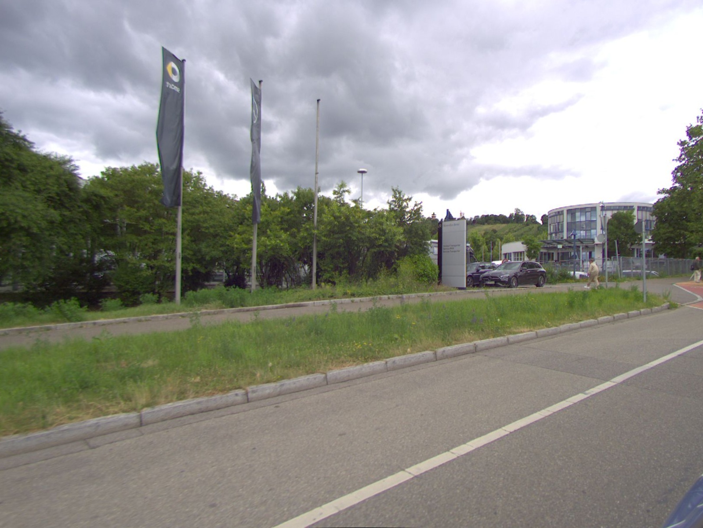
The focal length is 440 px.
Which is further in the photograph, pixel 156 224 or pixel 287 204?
pixel 287 204

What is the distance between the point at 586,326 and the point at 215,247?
13.5 m

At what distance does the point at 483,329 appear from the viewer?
851cm

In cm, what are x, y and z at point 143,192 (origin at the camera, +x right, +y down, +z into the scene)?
(-747, -247, 1593)

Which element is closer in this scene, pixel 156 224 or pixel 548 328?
pixel 548 328

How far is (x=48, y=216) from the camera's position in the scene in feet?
39.4

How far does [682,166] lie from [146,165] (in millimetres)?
42546

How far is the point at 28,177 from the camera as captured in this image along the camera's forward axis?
41.3 ft

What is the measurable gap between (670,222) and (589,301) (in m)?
48.6

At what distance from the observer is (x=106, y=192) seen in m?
15.1

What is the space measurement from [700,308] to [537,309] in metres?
7.63

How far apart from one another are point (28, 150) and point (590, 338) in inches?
639

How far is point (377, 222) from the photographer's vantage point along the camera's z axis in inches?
663

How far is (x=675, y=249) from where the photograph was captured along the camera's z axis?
1913 inches

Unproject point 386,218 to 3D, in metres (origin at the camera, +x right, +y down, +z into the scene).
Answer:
(1.43, -1.75, 17.41)

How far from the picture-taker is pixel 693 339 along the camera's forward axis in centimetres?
843

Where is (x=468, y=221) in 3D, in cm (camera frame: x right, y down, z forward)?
(535, -189, 1983)

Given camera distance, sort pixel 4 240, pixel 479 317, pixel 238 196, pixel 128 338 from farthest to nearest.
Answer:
pixel 238 196, pixel 4 240, pixel 479 317, pixel 128 338

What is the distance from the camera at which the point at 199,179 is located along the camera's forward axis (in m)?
19.0

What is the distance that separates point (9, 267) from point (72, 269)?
21.1 feet

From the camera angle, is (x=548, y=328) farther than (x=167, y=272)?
No

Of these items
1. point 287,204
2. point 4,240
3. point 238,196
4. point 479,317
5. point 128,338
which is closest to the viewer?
point 128,338

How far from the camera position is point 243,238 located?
670 inches
